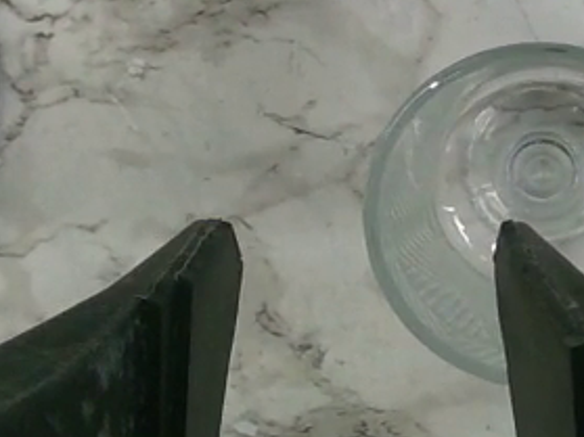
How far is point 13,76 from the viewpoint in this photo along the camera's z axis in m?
0.313

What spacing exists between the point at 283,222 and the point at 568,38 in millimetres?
115

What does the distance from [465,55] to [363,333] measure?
0.102 meters

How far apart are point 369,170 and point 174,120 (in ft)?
0.243

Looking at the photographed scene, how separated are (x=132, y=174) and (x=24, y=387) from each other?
22.8cm

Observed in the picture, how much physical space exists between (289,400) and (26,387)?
22.6 centimetres

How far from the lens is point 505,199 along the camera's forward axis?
0.262 metres

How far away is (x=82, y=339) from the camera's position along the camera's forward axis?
0.096 m

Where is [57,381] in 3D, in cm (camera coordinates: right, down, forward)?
(-2.2, 1.5, 8.3)

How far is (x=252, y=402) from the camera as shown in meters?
0.305

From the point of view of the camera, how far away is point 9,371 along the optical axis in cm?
8.8

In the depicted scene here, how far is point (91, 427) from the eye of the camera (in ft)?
0.285

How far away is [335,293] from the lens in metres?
0.289

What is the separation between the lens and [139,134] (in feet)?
0.990

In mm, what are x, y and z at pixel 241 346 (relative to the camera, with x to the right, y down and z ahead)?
(-17, 45, 303)

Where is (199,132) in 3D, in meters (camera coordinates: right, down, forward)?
(-0.032, -0.031, 0.295)

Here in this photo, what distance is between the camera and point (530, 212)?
0.259 meters
